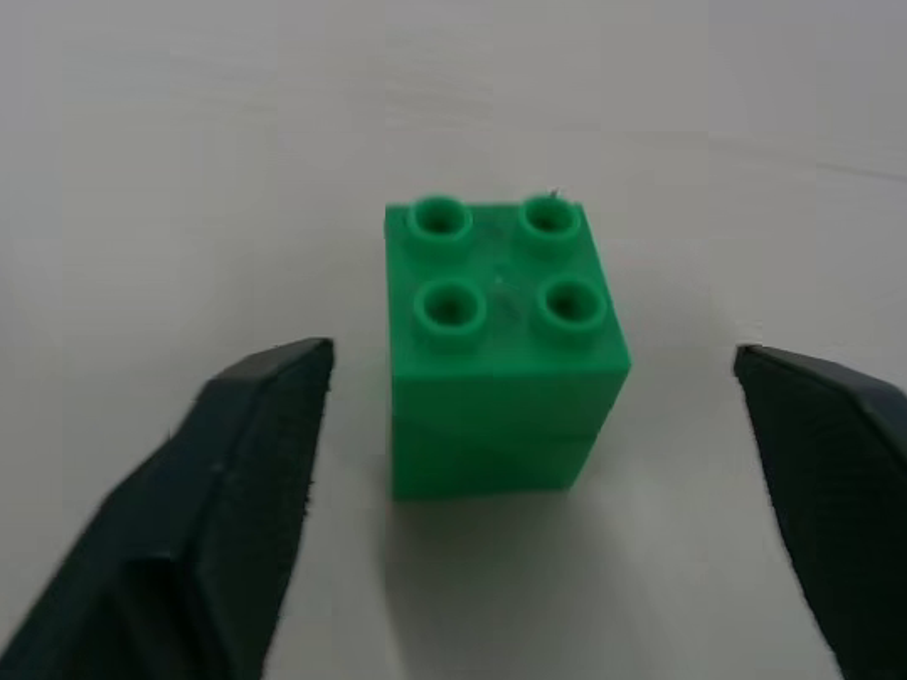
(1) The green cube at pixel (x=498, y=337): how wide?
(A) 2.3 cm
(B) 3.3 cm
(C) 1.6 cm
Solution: B
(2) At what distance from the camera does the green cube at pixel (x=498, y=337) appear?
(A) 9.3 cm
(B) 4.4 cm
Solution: A
